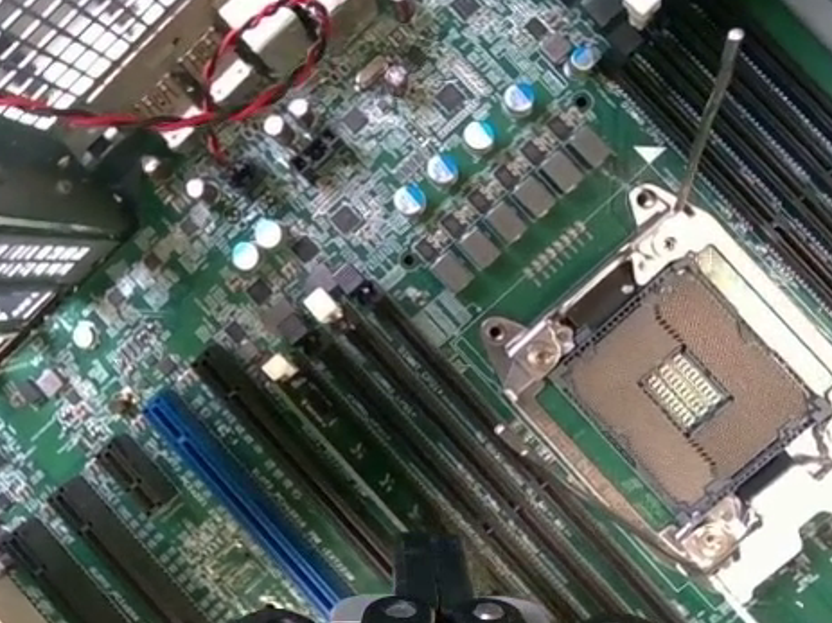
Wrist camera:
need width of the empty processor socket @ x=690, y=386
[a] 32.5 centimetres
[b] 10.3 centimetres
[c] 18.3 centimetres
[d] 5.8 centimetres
d

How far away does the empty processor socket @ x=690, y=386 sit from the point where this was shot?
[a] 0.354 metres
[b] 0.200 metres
b

